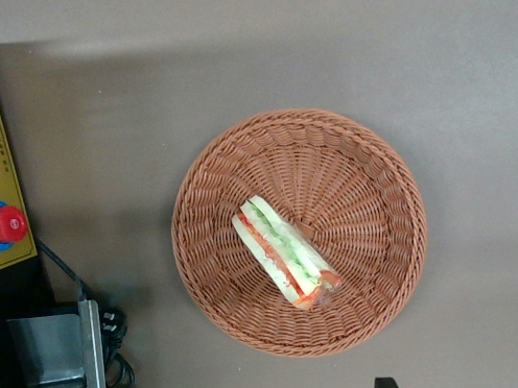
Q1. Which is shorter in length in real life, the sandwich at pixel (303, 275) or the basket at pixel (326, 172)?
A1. the sandwich

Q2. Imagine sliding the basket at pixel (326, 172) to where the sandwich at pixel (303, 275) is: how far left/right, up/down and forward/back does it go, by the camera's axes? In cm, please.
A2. left: 2.5 centimeters; down: 11.8 centimeters; back: 7.7 centimeters

